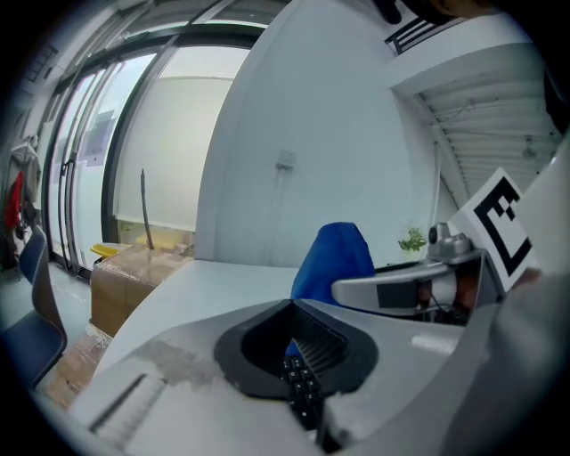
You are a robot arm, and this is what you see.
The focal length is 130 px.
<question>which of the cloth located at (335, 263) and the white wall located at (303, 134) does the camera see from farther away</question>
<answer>The white wall.</answer>
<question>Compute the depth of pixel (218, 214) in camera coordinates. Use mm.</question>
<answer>565 mm.</answer>
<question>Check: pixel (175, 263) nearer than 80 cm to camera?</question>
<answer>Yes.</answer>
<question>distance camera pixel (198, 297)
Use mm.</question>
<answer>285 mm.</answer>
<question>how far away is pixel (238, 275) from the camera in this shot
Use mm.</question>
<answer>443 mm.</answer>
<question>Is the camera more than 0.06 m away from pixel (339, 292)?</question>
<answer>Yes.</answer>
